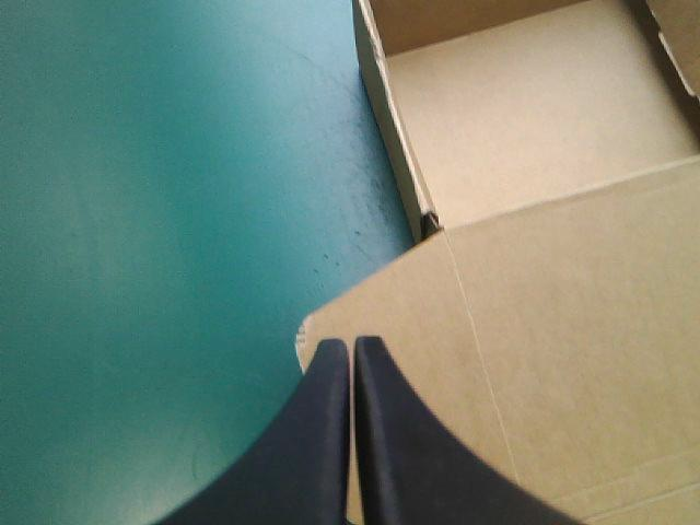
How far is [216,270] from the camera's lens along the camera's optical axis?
0.405 metres

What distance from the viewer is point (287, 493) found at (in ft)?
0.209

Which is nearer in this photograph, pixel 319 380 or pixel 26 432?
pixel 319 380

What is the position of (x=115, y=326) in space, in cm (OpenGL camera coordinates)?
(-16.8, -6.7, -39.8)

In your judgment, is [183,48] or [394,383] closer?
[394,383]

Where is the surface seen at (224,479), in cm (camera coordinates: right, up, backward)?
(-1.5, -3.0, -6.8)

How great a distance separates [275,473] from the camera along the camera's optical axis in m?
0.069

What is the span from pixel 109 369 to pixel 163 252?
91mm

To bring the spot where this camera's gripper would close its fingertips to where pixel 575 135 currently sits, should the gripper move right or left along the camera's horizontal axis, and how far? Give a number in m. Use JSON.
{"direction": "right", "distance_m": 0.171}

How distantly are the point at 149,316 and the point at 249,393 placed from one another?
0.095 m

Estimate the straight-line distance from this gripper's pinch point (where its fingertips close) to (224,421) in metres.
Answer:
0.281

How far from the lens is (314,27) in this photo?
460 mm

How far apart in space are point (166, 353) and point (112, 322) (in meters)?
0.049

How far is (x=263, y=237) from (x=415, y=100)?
0.532ft

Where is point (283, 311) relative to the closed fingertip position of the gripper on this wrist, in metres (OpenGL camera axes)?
(-0.047, -0.023, -0.271)

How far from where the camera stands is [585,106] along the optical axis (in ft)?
1.362

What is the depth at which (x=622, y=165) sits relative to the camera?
0.398 meters

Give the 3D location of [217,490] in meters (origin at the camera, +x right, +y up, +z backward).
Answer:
(-0.015, -0.031, -0.065)

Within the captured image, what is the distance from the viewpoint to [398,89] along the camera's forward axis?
1.425 ft

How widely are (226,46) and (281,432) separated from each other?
1.433 feet

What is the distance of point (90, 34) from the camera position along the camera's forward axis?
0.479 metres

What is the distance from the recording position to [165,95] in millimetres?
454

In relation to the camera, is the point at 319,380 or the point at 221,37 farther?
the point at 221,37

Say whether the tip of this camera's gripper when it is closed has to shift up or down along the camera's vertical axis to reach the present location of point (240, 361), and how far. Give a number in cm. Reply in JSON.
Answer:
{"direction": "down", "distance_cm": 5.8}

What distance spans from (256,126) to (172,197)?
88 mm
